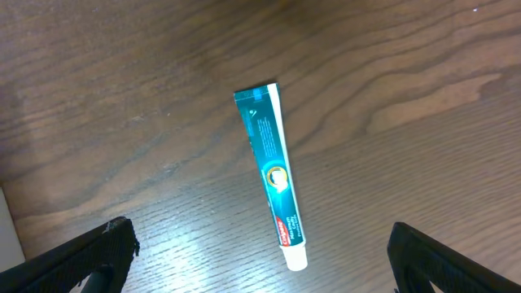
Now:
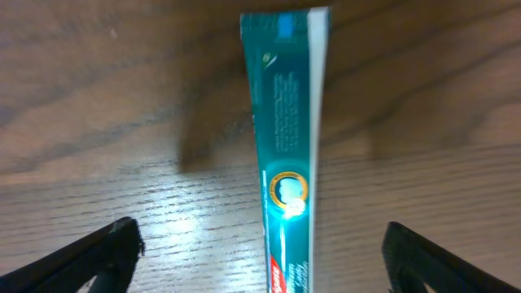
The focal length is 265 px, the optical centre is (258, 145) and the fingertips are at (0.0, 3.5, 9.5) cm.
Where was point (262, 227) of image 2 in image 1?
[266, 203]
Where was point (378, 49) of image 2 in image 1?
[307, 95]
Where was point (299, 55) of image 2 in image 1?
[267, 107]
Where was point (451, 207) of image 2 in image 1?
[368, 170]
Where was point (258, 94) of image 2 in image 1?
[251, 131]
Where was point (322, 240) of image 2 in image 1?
[304, 205]
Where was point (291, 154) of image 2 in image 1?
[274, 157]
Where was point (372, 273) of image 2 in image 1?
[338, 219]
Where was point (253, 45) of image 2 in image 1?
[243, 106]
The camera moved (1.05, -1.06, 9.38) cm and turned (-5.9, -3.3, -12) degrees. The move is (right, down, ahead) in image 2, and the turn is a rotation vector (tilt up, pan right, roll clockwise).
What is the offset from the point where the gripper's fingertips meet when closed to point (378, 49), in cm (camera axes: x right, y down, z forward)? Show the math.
Match in image 1: (307, 95)
Lens distortion: small
Corrected for the turn = (307, 95) rotated by (5.9, 3.3, 12) degrees = (337, 79)
Parallax in x = 337 - 378 = -41 px
Pixels from centre = 337 - 258 = 79 px
Depth = (focal length × move right - pixels from centre × move ahead) / parallax = (265 × 1.05 - 79 × 9.38) / (-41) = (278.25 - 741.02) / (-41) = -462.77 / (-41) = 11.3 cm
Right of the camera = (x - centre x) × depth / focal length = (378 - 258) × 11.3 / 265 = 5.1 cm
Down from the camera = (y - centre y) × depth / focal length = (49 - 145) × 11.3 / 265 = -4.1 cm
From the fingertips = (right, down, depth) - fingertips = (5.1, -4.1, 11.3) - (0.0, 3.5, 9.5) = (5.1, -7.6, 1.8) cm
Between the fingers? no
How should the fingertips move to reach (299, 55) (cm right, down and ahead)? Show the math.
Match in image 1: (267, 107)
Lens distortion: small
Corrected for the turn = (267, 107) rotated by (5.9, 3.3, 12) degrees = (293, 83)
Parallax in y = 83 - 55 = 28 px
Pixels from centre = 83 - 145 = -62 px
Depth = (focal length × move down - pixels from centre × move ahead) / parallax = (265 × (-1.06) - (-62) × 9.38) / 28 = (-280.9 - (-581.56)) / 28 = 300.66 / 28 = 10.7 cm
Right of the camera = (x - centre x) × depth / focal length = (299 - 258) × 10.7 / 265 = 1.7 cm
Down from the camera = (y - centre y) × depth / focal length = (55 - 145) × 10.7 / 265 = -3.6 cm
From the fingertips = (right, down, depth) - fingertips = (1.7, -3.6, 10.7) - (0.0, 3.5, 9.5) = (1.7, -7.1, 1.2) cm
Between the fingers? no
